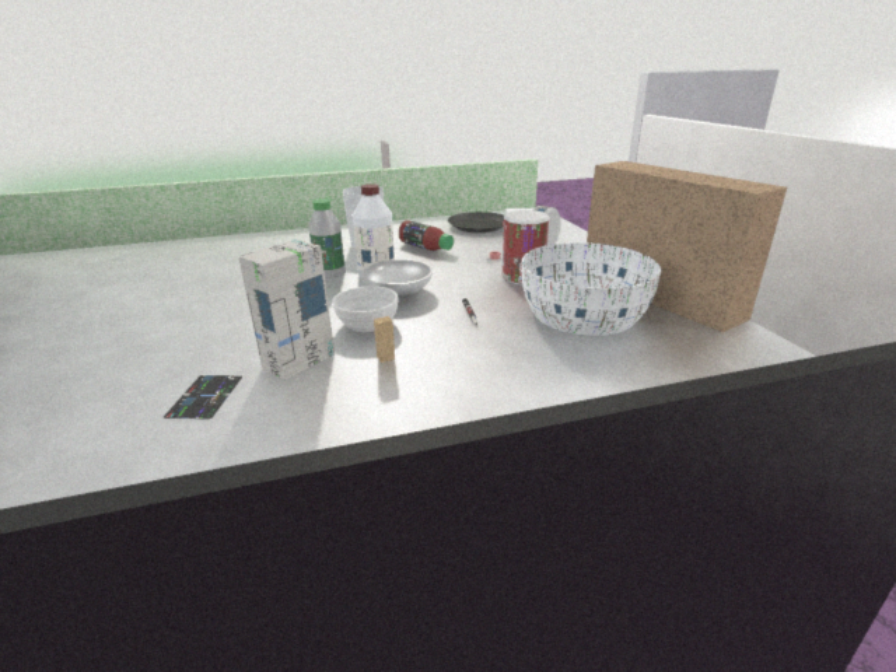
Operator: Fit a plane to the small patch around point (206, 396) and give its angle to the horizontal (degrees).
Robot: 0 degrees
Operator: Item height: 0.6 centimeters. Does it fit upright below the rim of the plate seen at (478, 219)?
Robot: yes
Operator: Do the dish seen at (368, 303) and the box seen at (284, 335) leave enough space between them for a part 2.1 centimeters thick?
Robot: yes
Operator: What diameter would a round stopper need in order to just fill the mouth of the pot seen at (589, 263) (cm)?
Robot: 18.6 centimeters
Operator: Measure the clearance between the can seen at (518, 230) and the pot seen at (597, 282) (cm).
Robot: 2.8 centimeters
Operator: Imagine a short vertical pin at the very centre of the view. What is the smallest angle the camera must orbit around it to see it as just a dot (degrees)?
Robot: 62 degrees
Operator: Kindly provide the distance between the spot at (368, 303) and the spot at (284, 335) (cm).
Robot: 19.8 centimeters
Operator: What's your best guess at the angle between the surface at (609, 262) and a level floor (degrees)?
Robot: 82 degrees
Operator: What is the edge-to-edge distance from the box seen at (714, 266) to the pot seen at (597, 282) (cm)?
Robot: 1.1 centimeters
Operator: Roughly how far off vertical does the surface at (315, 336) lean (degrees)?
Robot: 0 degrees
